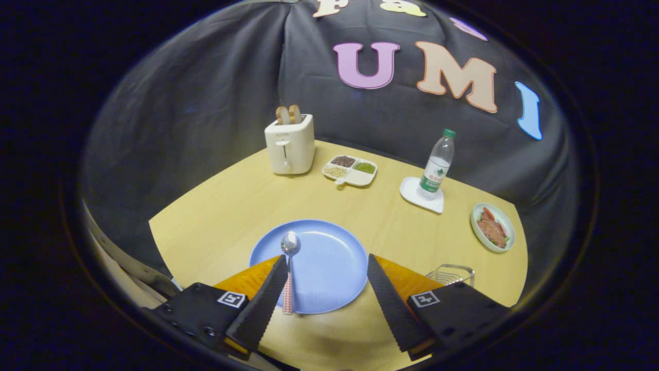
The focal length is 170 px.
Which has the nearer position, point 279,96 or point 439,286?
point 439,286

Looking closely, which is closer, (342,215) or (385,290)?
(385,290)

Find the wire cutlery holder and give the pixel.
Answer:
(453, 274)

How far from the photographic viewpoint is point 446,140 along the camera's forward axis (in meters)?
0.338

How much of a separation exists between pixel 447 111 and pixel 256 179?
75.7cm

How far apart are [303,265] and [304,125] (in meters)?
0.409

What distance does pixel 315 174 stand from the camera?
21.10 inches

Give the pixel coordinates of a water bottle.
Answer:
(436, 165)

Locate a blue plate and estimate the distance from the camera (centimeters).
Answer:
(329, 268), 27.8 centimeters

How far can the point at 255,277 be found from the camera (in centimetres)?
9.6

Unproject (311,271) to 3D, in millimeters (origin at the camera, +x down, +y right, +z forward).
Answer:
(163, -39, 271)

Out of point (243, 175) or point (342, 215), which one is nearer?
point (342, 215)

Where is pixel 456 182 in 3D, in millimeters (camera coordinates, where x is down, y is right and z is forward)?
(-42, 477, 521)

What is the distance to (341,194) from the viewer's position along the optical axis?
1.516ft

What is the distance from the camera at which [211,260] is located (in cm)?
26.9

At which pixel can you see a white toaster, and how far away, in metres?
[289,144], 0.448 metres

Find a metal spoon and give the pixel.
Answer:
(290,251)

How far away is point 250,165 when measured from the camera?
58.5 cm

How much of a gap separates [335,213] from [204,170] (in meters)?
0.735

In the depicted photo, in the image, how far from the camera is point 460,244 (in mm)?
311

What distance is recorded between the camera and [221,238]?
0.320 m

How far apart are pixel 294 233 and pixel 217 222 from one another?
0.224 m
